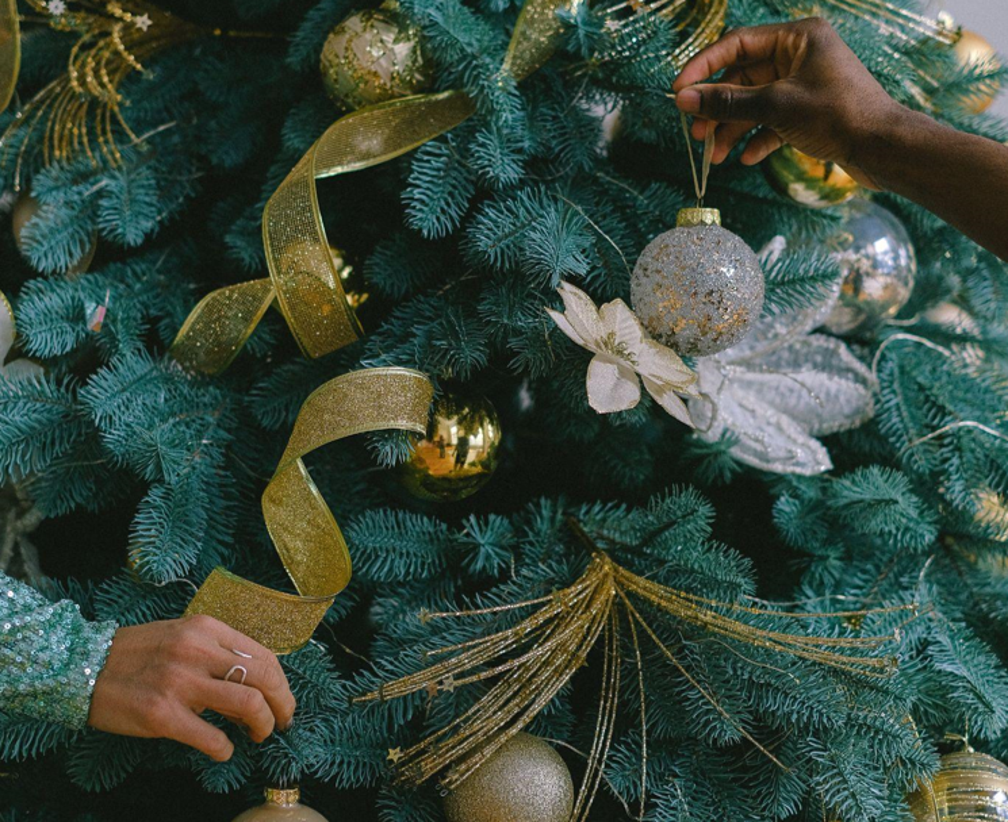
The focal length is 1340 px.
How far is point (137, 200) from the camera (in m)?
0.964
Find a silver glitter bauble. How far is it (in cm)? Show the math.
Position in the image: (697, 285)
Edges: (696, 208), (698, 354)
Size in the image = √((698 - 696)² + (354 - 208)²) = 146 px
Actual size ≈ 9.0 cm
Distance from the camera = focal length · actual size / size in the image = 1340 · 9.0 / 146 = 82.6 cm
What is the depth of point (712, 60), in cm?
87.5
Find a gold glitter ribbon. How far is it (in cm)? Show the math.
Position in the image: (310, 511)
Edges: (250, 636), (386, 368)
Size in the image = √((386 - 250)² + (636 - 368)²) = 301 px
Actual size ≈ 19.0 cm
Distance from the camera = focal length · actual size / size in the image = 1340 · 19.0 / 301 = 84.6 cm
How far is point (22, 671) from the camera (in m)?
0.769
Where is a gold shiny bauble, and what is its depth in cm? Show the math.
Position in the image: (453, 450)
Edges: (422, 499), (487, 400)
Size in the image = √((487 - 422)² + (499 - 400)²) = 118 px
Actual size ≈ 7.9 cm
Distance from the camera = focal length · actual size / size in the image = 1340 · 7.9 / 118 = 89.7 cm
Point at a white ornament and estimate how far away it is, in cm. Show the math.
Position in the image: (784, 392)
Edges: (702, 438), (849, 352)
Size in the image = √((849 - 702)² + (438 - 352)²) = 170 px
Actual size ≈ 12.9 cm
Distance from the camera = focal length · actual size / size in the image = 1340 · 12.9 / 170 = 101.7 cm
